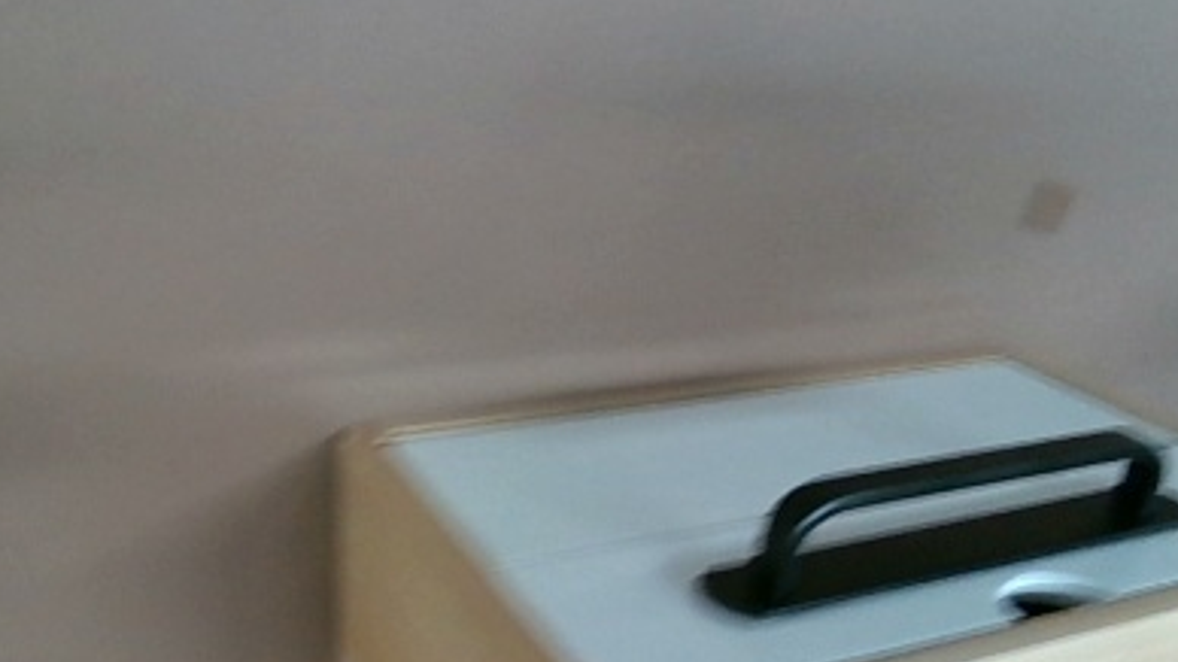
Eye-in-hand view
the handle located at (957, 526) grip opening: 38 mm
